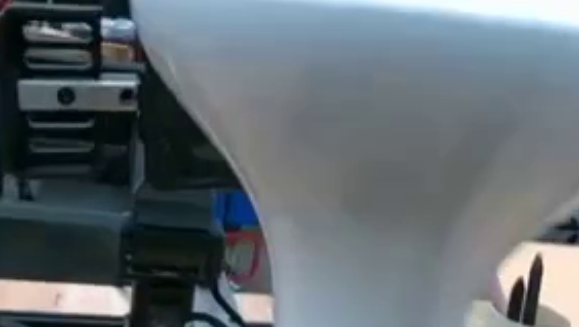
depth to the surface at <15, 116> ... 26 cm
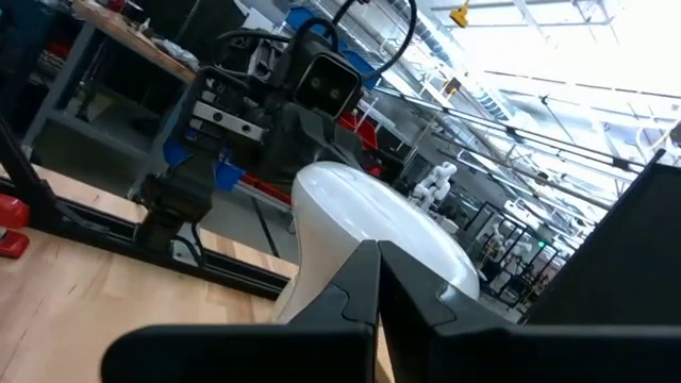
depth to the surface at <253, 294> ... 59 cm
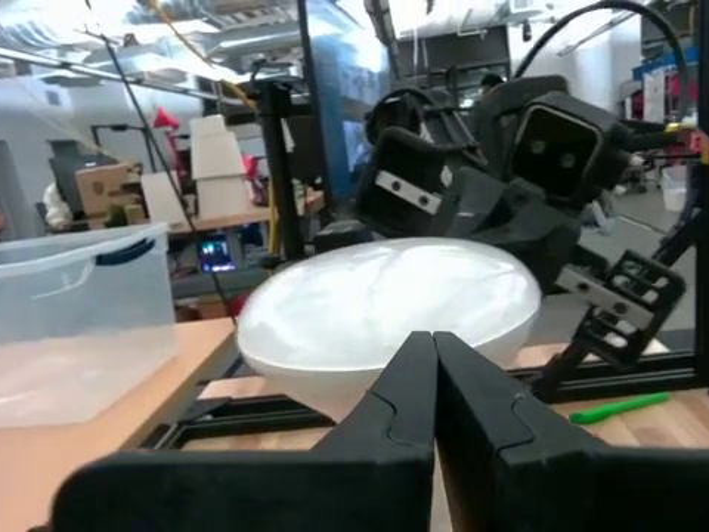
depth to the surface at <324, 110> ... 92 cm
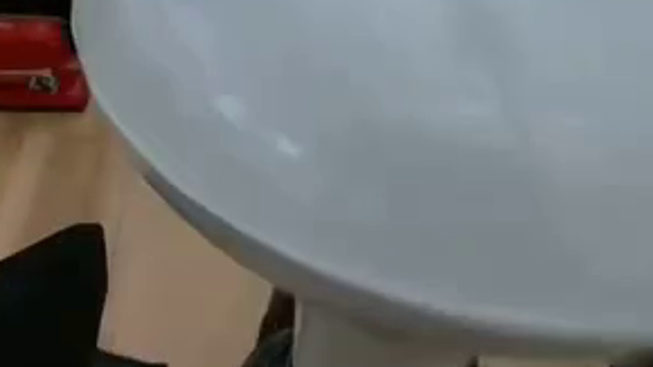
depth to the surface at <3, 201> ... 43 cm
